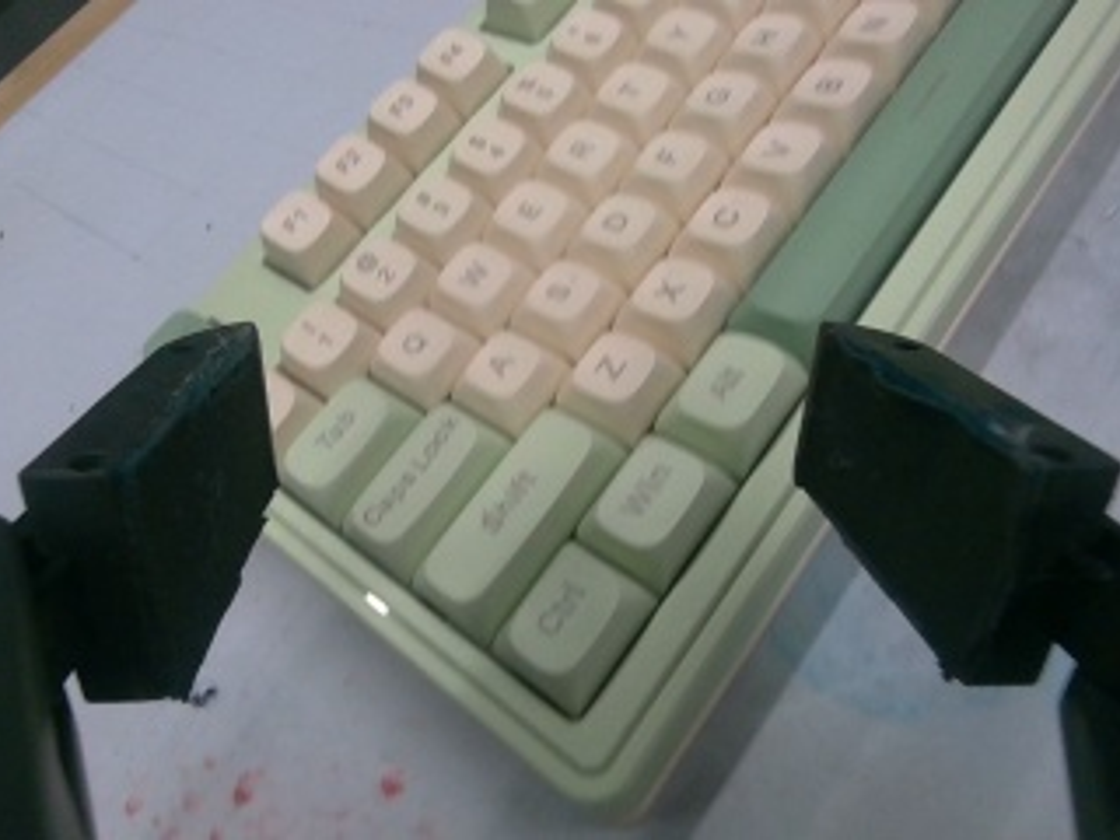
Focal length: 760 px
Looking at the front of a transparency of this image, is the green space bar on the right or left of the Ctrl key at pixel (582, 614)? right
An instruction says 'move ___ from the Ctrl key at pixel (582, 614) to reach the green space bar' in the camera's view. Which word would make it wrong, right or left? left
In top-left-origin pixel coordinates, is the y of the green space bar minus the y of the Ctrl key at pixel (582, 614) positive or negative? negative
